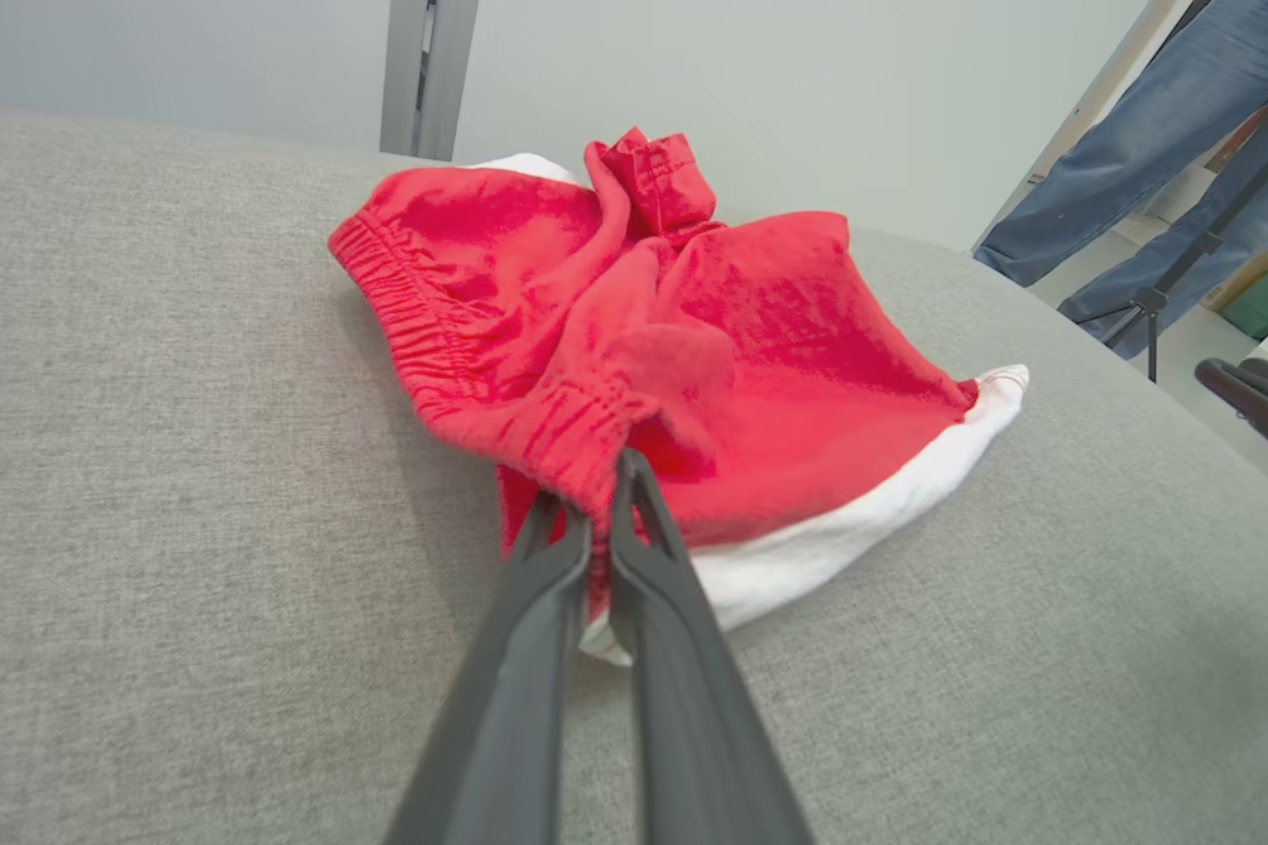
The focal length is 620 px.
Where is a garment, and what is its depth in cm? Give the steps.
Position in the image: (755, 393)
Edge pixels: (417, 169), (869, 544)
Apparent size = sqrt((869 - 417)**2 + (544 - 169)**2) = 587 px
Physical size ~ 21.1 cm
Depth = focal length * physical size / apparent size = 620 * 21.1 / 587 = 22.3 cm
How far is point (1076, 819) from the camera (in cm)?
17.5
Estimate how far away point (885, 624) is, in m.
0.20
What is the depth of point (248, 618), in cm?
13.8
